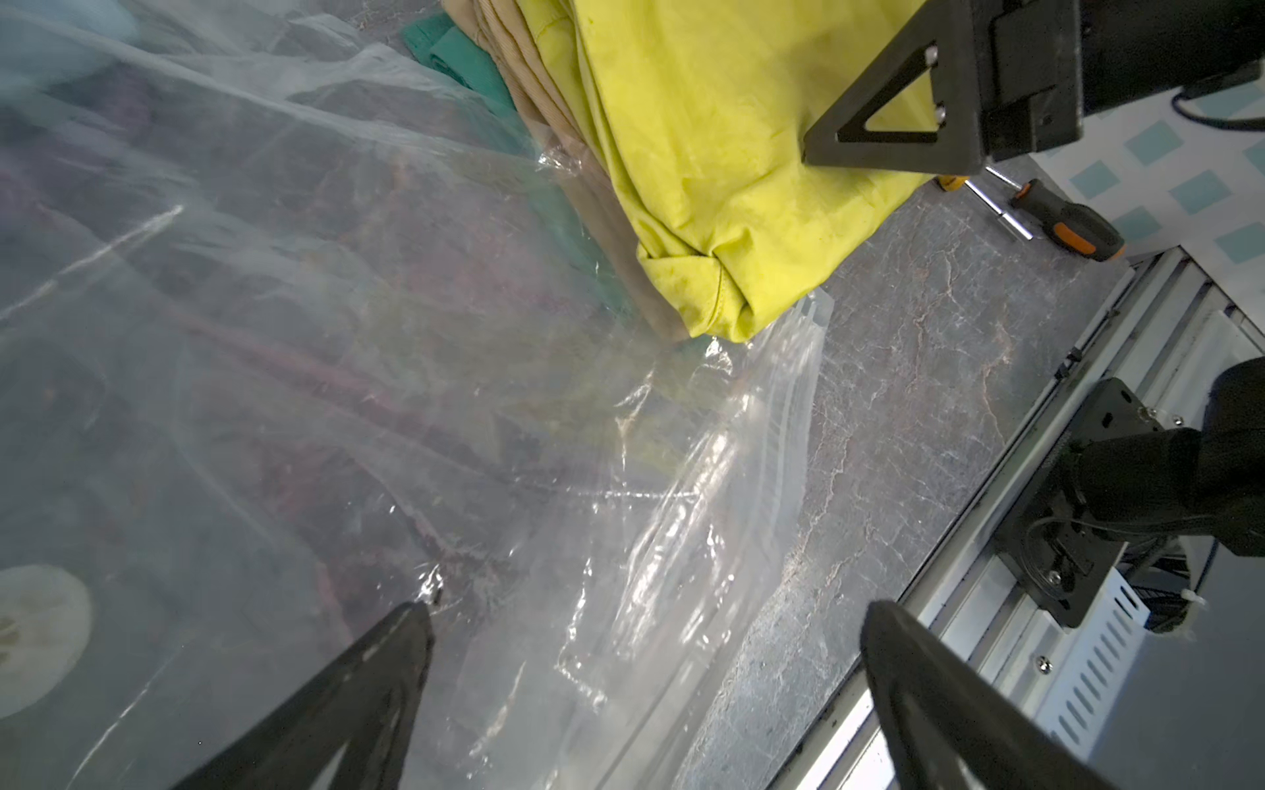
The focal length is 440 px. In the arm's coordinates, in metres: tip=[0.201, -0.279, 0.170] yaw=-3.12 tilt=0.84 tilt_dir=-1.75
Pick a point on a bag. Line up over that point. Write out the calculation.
Bag: pixel (617, 479)
Spot straight below the gripper: (575, 586)
Gap right in the picture ≈ 0.022 m
Gap up in the picture ≈ 0.055 m
Picture right, in the arm's axes = (cos(yaw), sin(yaw)) = (cos(-3.12), sin(-3.12)) = (-1.000, -0.022)
Picture up, in the arm's axes = (-sin(yaw), cos(yaw)) = (0.022, -1.000)
Move = gap right × picture right + gap up × picture up = 0.022 × (-1.000, -0.022) + 0.055 × (0.022, -1.000) = (-0.021, -0.055) m
Target = tip + move = (0.201, -0.279) + (-0.021, -0.055) = (0.180, -0.334) m
Length of the move = √((-0.021)² + (-0.055)²) = 0.059 m
Lined up to begin with (within 0.02 m)? 0.059 ≥ 0.02, so no
